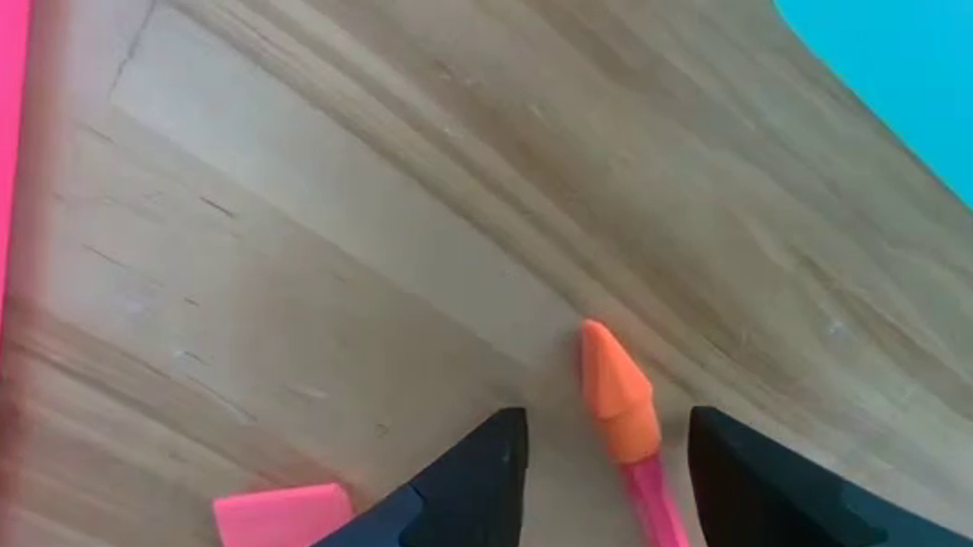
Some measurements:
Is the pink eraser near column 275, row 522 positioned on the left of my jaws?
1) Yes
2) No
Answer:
1) Yes
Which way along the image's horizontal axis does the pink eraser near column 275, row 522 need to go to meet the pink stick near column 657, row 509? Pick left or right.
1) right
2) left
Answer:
1) right
